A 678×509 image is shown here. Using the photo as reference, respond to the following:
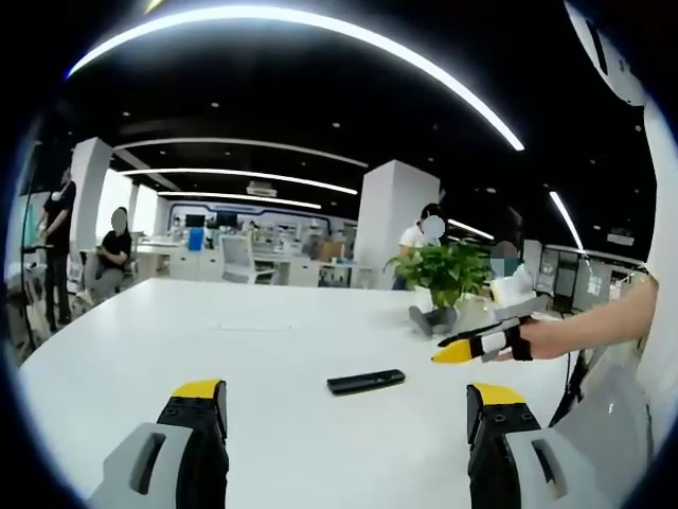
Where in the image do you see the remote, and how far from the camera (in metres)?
[366,380], 0.361 metres

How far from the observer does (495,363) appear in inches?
17.71

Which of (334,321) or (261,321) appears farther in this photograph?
(334,321)

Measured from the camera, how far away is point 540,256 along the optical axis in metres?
4.38

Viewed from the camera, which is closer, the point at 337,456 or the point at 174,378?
the point at 337,456

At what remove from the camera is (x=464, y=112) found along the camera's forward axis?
71.47 inches

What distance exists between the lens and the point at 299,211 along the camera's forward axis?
186.46 inches

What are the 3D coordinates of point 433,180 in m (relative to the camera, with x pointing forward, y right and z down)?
(3.265, 1.353, -1.505)

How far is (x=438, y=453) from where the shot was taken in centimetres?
19.9

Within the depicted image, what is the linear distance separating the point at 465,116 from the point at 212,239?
4.03 m

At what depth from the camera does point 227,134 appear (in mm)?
2554

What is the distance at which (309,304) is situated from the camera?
2.750ft

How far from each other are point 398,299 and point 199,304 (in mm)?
898

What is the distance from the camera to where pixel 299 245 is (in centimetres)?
341.4

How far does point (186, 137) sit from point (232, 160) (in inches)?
45.82

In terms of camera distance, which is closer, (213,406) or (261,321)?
(213,406)

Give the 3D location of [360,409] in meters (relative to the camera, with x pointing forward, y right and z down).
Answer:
(0.292, 0.015, 0.205)

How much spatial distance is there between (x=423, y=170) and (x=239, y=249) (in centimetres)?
301.6
